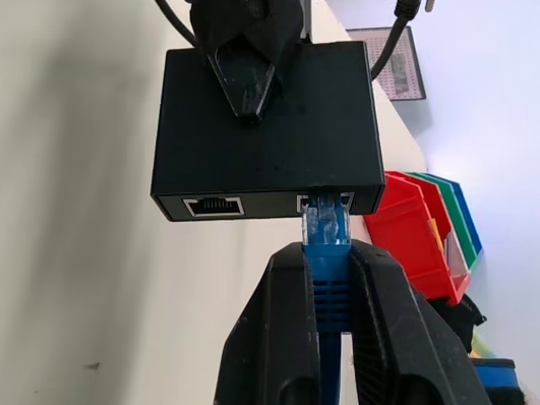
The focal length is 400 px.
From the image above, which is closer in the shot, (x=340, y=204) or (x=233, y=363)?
(x=233, y=363)

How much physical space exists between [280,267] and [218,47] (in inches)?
2.95

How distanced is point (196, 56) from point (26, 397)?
0.464 feet

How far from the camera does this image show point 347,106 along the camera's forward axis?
0.114m

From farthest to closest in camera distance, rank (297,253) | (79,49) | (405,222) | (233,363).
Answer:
(405,222), (79,49), (297,253), (233,363)

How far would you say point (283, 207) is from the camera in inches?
4.39

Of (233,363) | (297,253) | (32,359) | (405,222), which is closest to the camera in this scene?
(233,363)

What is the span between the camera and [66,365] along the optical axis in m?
0.168

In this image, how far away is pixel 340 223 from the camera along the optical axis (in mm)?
102

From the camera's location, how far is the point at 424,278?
0.491 m

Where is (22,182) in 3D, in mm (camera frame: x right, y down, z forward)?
(-109, -9, 180)

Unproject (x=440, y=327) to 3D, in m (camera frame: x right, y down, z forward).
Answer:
(0.029, 0.021, 0.065)

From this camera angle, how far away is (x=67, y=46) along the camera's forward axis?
0.227m

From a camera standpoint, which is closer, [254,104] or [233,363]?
[233,363]

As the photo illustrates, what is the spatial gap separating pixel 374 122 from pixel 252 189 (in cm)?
4.0

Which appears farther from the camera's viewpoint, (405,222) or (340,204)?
(405,222)

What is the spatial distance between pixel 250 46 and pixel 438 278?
0.440m

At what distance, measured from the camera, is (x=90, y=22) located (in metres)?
0.247

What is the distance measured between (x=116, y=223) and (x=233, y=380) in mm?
171

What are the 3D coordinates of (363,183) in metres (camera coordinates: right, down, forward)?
(0.024, -0.005, 0.103)

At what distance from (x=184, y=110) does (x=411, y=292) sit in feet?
0.260

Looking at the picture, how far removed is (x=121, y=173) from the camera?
22.8cm

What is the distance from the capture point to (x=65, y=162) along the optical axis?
0.660 feet
